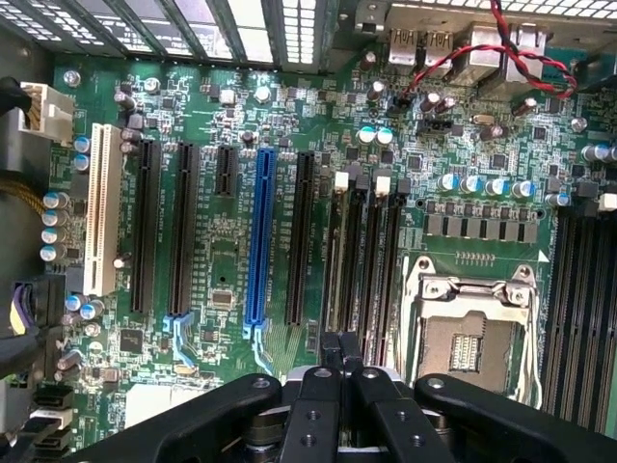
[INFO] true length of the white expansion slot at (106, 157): 8.5 cm
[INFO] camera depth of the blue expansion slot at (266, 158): 19.4 cm
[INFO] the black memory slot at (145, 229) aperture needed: 1.2 cm
